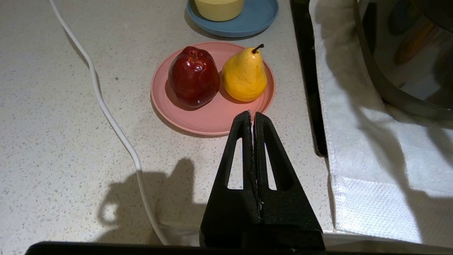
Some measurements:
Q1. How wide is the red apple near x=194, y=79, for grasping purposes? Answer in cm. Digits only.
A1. 7.0

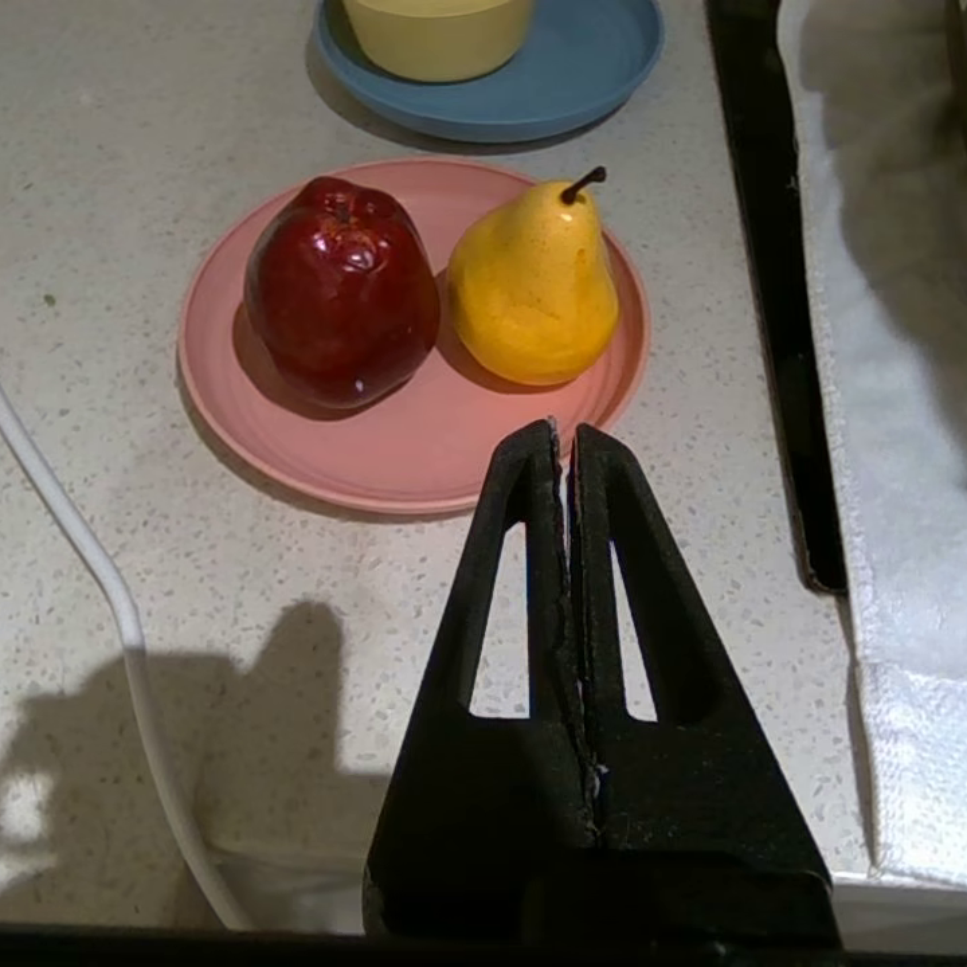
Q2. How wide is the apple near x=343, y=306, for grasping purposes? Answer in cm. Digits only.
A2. 7.1

